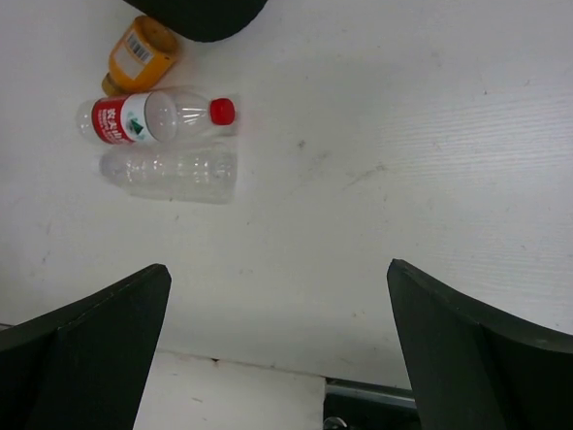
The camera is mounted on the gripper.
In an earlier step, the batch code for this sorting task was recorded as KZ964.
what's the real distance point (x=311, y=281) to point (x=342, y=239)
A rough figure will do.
About 6 centimeters
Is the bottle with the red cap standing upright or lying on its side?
Lying on its side.
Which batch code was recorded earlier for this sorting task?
The recorded batch code was KZ964.
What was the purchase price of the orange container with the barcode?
The photo cannot show this.
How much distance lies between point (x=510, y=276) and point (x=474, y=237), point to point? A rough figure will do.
About 5 centimeters
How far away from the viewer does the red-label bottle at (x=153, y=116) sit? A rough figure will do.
About 47 centimeters
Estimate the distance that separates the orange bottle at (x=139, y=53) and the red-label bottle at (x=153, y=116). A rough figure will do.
About 8 centimeters
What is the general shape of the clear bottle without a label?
Roughly cylindrical.
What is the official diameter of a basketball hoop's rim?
About 46 centimetres (18 inches).
